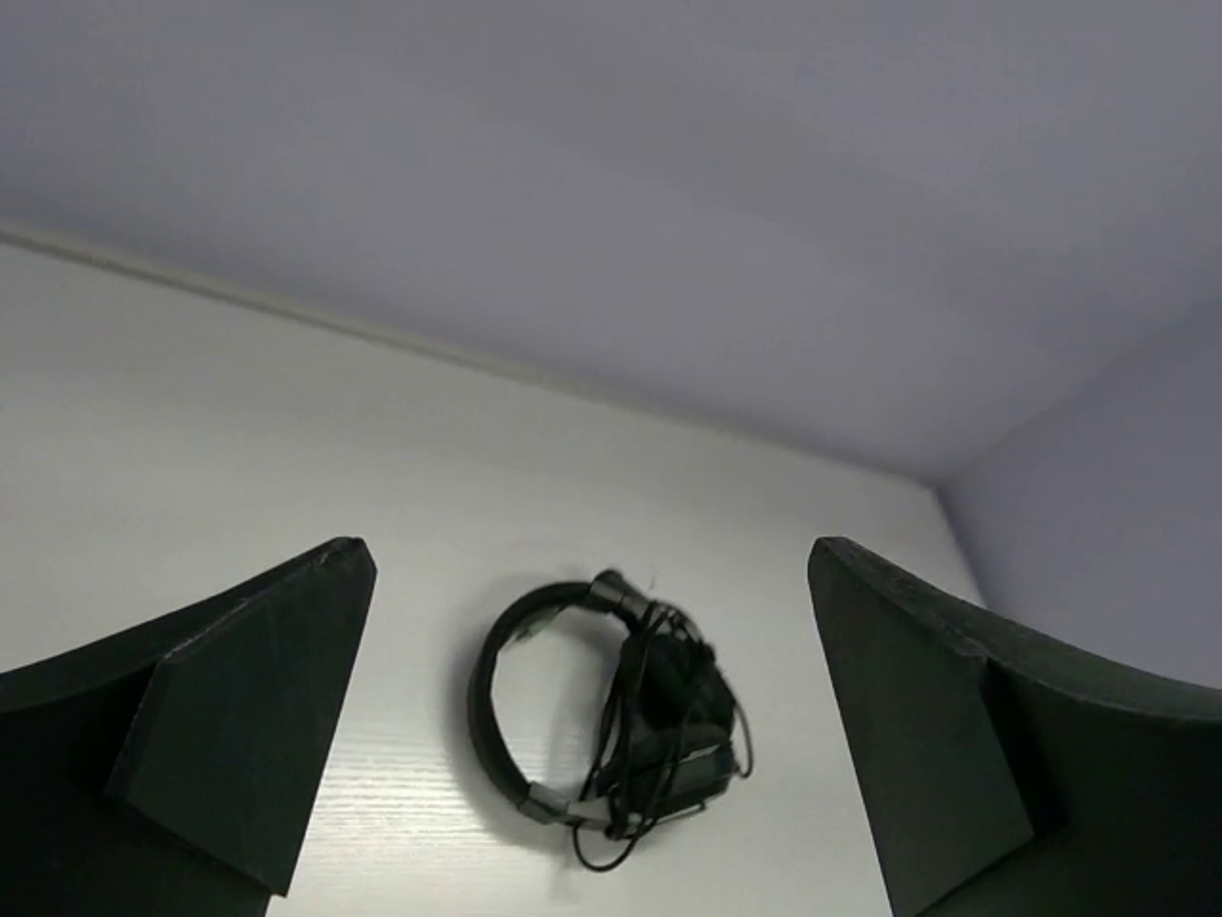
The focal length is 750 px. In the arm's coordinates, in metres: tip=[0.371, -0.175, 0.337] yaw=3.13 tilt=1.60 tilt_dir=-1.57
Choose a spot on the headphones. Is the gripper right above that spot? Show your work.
Headphones: pixel (673, 711)
Going straight down, the gripper lands at: (282, 886)
Offset right in the image ≈ 0.198 m
Offset up in the image ≈ 0.107 m
Image right, in the arm's axes = (cos(yaw), sin(yaw)) = (cos(3.13), sin(3.13)) = (-1.000, 0.012)
Image up, in the arm's axes = (-sin(yaw), cos(yaw)) = (-0.012, -1.000)
Move = offset right × image right + offset up × image up = 0.198 × (-1.000, 0.012) + 0.107 × (-0.012, -1.000) = (-0.199, -0.105) m
Target = tip + move = (0.371, -0.175) + (-0.199, -0.105) = (0.172, -0.280) m
Distance to move = √((-0.199)² + (-0.105)²) = 0.225 m
Lined up (within 0.02 m)? 0.225 ≥ 0.02, so no
